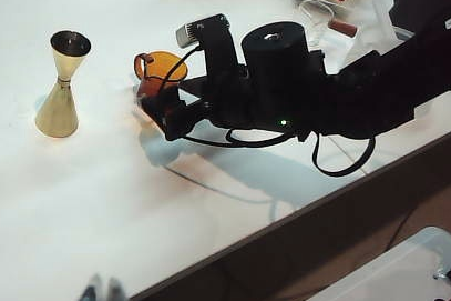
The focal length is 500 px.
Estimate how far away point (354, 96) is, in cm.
47.2
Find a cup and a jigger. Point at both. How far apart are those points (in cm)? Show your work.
Cup: pixel (153, 66), depth: about 65.5 cm
Jigger: pixel (57, 119), depth: about 59.3 cm
Difference across the image: about 13.3 cm
Depth difference = 65.5 - 59.3 = 6.2 cm
Total distance = sqrt(difference across the image^2 + depth difference^2) = sqrt(13.3^2 + 6.2^2) = 14.7 cm
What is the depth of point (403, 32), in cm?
86.0
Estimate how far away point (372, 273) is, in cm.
58.3
